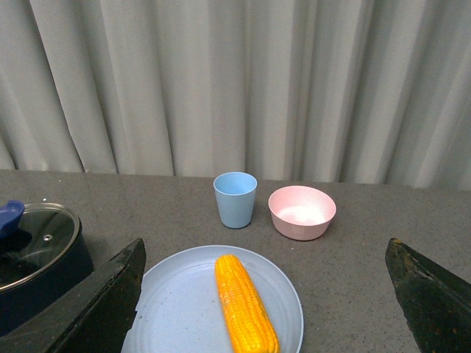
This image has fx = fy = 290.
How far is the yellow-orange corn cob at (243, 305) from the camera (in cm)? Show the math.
Actual size ≈ 4.9 cm
Edge pixels: (223, 312), (262, 300)
Apparent size = √((262 − 223)² + (312 − 300)²) = 41 px
Distance from the camera = focal length × actual size ÷ apparent size = 290 × 4.9 ÷ 41 = 34.7 cm
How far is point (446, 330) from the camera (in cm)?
7.5
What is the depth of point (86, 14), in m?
0.560
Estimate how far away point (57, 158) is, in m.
0.723
